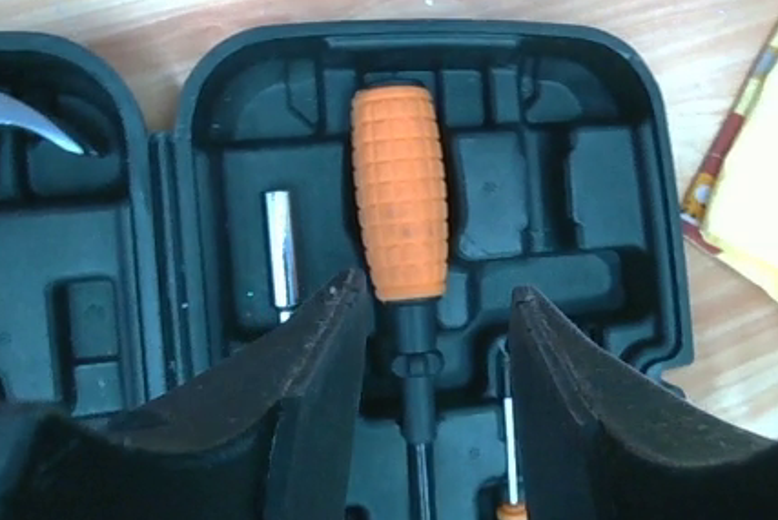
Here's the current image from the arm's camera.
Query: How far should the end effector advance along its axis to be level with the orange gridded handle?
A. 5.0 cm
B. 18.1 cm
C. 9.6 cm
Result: A
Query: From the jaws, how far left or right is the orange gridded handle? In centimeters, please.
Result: 1.1 cm left
